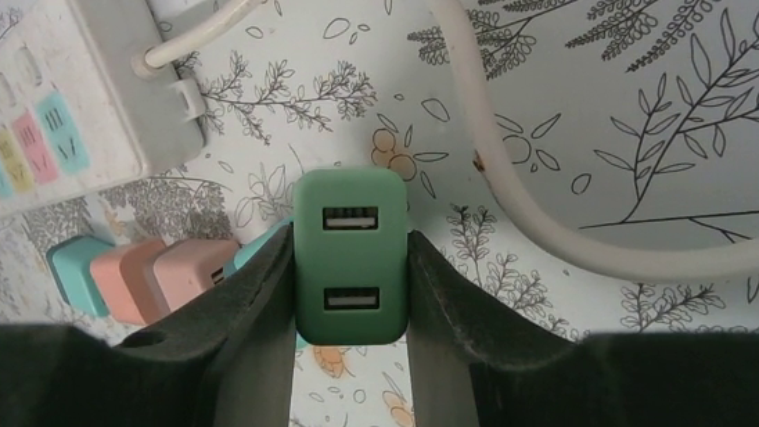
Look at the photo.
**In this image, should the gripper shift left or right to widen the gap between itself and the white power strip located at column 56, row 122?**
right

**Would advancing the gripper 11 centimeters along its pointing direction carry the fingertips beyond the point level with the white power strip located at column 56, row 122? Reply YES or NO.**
YES

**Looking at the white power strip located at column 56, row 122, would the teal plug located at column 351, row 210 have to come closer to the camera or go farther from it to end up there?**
farther

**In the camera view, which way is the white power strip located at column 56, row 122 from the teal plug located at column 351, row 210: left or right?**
left

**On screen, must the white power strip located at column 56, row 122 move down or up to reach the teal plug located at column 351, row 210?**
down

